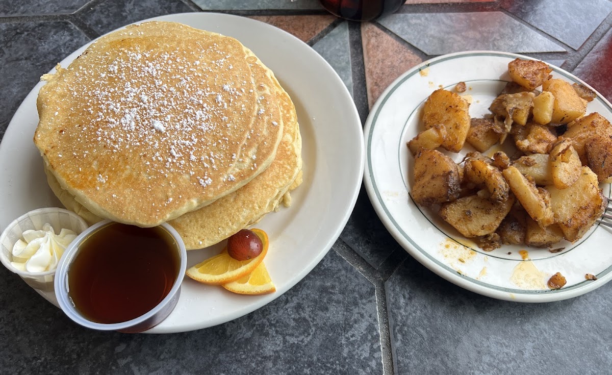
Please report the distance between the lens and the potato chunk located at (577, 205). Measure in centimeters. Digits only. 38.1
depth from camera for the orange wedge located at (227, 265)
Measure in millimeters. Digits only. 351
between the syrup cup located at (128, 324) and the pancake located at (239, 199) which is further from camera pancake
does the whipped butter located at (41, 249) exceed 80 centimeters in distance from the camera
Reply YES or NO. NO.
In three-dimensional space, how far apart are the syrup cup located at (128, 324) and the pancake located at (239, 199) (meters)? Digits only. 0.102
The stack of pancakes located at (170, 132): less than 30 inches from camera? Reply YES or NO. YES.
